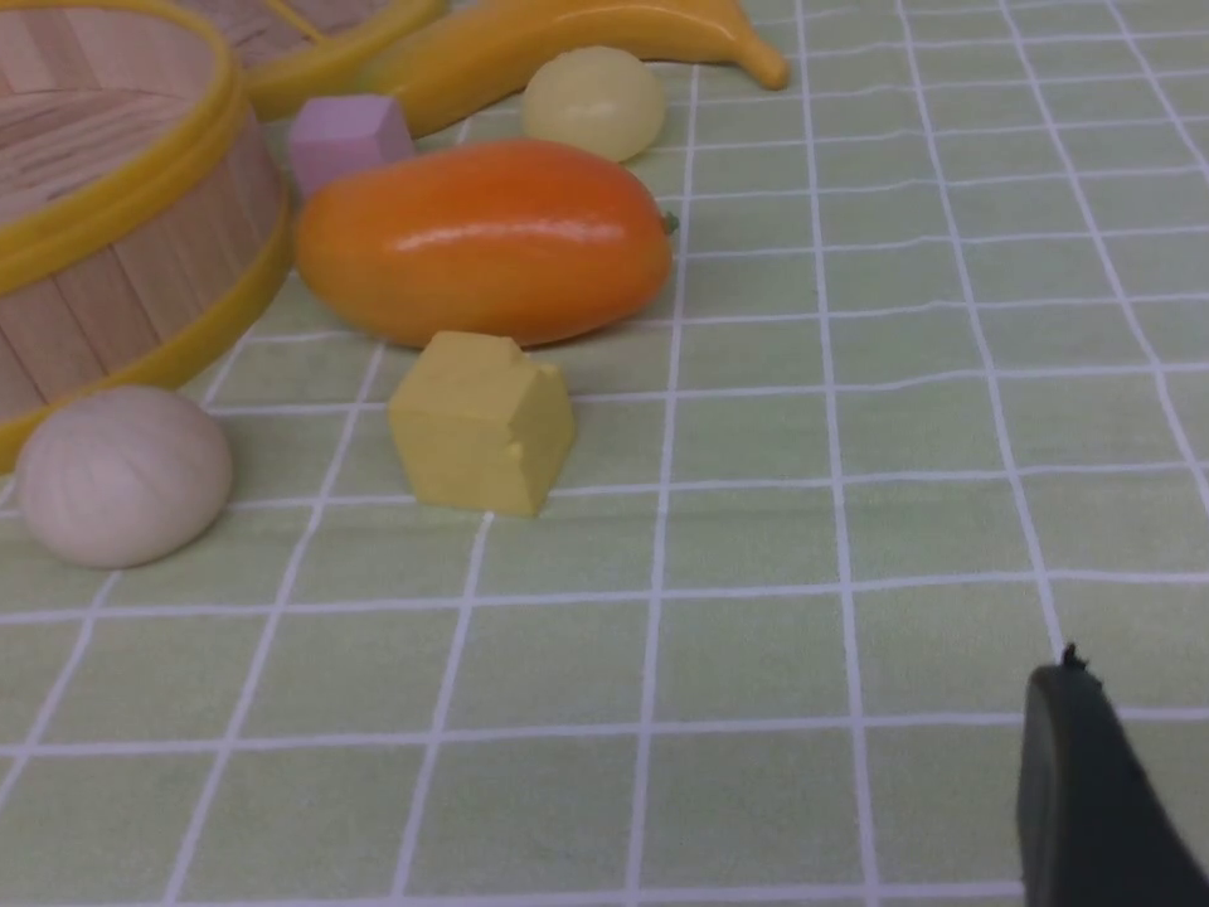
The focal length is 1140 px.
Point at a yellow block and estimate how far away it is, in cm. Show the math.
Position in the image: (481, 411)
Endpoints: (388, 411), (575, 434)
Span in pixels = sqrt((575 - 388)^2 + (434 - 411)^2) = 188 px
Physical span: about 5.3 cm
Depth = focal length * physical span / span in pixels = 1140 * 5.3 / 188 = 32.1 cm
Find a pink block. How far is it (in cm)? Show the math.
Position in the image: (346, 134)
Endpoints: (289, 156), (400, 112)
Span in pixels = sqrt((400 - 289)^2 + (156 - 112)^2) = 119 px
Physical span: about 4.3 cm
Depth = focal length * physical span / span in pixels = 1140 * 4.3 / 119 = 41.2 cm
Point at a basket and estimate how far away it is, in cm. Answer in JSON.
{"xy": [100, 193], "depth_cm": 32.9}
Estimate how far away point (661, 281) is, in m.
0.36
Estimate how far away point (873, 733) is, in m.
0.26
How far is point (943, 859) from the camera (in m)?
0.24
